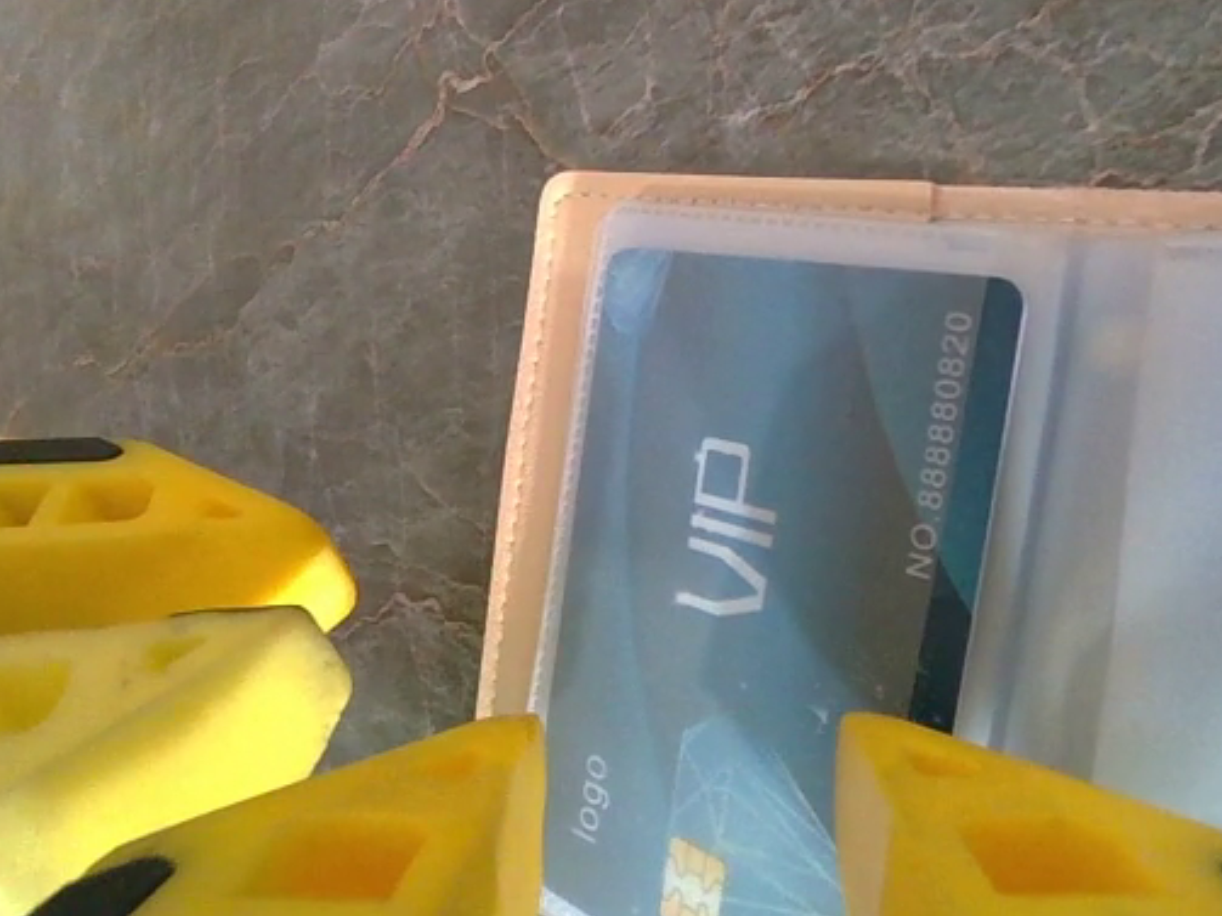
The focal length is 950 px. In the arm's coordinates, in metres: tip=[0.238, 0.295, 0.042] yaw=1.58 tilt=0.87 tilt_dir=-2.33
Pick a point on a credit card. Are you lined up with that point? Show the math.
Credit card: pixel (754, 533)
Going straight down, the gripper lands at: (784, 731)
Gap right in the image ≈ -0.003 m
Gap up in the image ≈ 0.022 m
Image right, in the arm's axes = (cos(yaw), sin(yaw)) = (cos(1.58), sin(1.58)) = (-0.009, 1.000)
Image up, in the arm's axes = (-sin(yaw), cos(yaw)) = (-1.000, -0.009)
Move = gap right × image right + gap up × image up = -0.003 × (-0.009, 1.000) + 0.022 × (-1.000, -0.009) = (-0.022, -0.003) m
Target = tip + move = (0.238, 0.295) + (-0.022, -0.003) = (0.216, 0.292) m
Distance to move = √((-0.022)² + (-0.003)²) = 0.022 m
Lined up (within 0.02 m)? 0.022 ≥ 0.02, so no
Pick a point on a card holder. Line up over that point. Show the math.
Card holder: pixel (516, 560)
Going straight down, the gripper lands at: (784, 731)
Gap right in the image ≈ -0.054 m
Gap up in the image ≈ 0.016 m
Image right, in the arm's axes = (cos(yaw), sin(yaw)) = (cos(1.58), sin(1.58)) = (-0.009, 1.000)
Image up, in the arm's axes = (-sin(yaw), cos(yaw)) = (-1.000, -0.009)
Move = gap right × image right + gap up × image up = -0.054 × (-0.009, 1.000) + 0.016 × (-1.000, -0.009) = (-0.016, -0.054) m
Target = tip + move = (0.238, 0.295) + (-0.016, -0.054) = (0.222, 0.241) m
Distance to move = √((-0.016)² + (-0.054)²) = 0.056 m
Lined up to begin with (within 0.02 m)? 0.056 ≥ 0.02, so no
